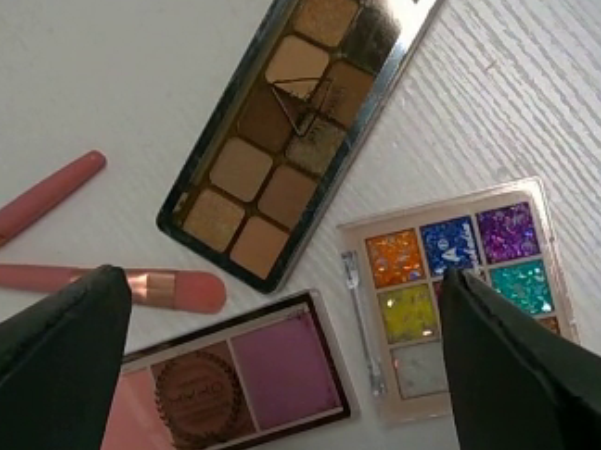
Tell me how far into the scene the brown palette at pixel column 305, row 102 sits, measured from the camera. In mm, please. approx. 256 mm
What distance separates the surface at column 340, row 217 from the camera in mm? approx. 258 mm
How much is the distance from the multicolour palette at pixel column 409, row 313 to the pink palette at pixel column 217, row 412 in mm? approx. 77 mm
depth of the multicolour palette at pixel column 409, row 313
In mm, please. approx. 247 mm
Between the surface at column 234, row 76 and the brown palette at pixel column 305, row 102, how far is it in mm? approx. 28 mm
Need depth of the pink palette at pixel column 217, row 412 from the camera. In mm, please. approx. 262 mm
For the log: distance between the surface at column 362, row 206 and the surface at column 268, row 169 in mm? approx. 36 mm
